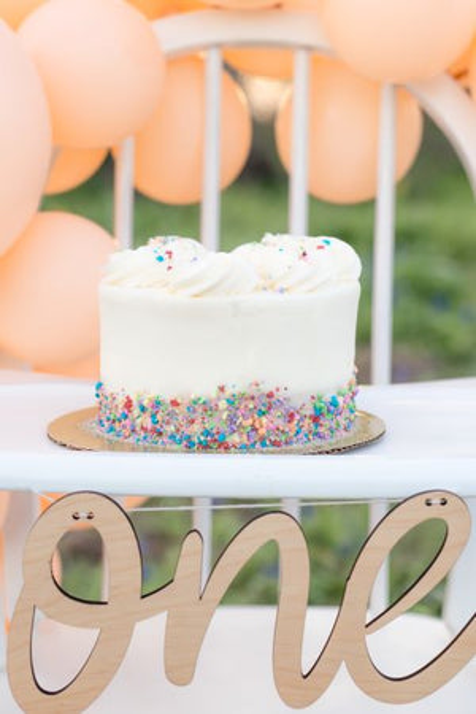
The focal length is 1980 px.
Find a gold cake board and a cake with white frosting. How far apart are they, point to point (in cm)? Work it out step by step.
Gold cake board: at (95, 441), depth ≈ 121.0 cm
Cake with white frosting: at (230, 343), depth ≈ 120.2 cm
Difference across the image ≈ 10.2 cm
Depth difference = 121.0 − 120.2 = 0.8 cm
Straight-line distance = √(difference across the image² + depth difference²) = √(10.2² + 0.8²) = 10.2 cm
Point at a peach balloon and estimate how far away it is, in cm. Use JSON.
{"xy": [348, 134], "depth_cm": 152.4}
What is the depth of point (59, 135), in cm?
141.7
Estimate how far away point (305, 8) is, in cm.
150.3
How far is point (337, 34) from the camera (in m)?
1.434
